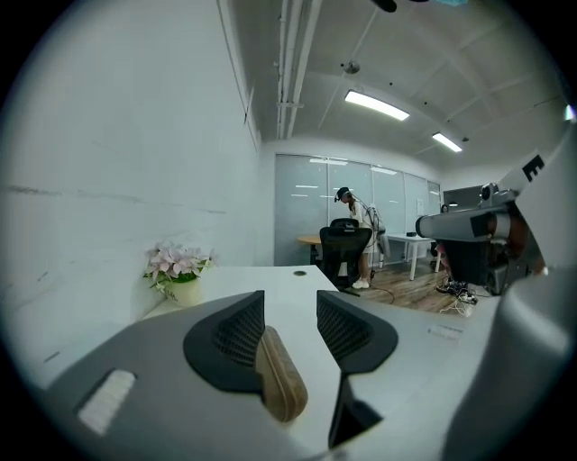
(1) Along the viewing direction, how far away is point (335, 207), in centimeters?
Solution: 259.8
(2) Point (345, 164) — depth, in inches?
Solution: 101.4
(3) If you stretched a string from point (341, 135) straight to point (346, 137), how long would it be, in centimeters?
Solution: 13.0
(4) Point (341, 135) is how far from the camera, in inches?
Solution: 99.2
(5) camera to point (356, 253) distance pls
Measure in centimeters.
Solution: 128.8
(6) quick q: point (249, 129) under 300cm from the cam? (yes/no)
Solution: Yes.
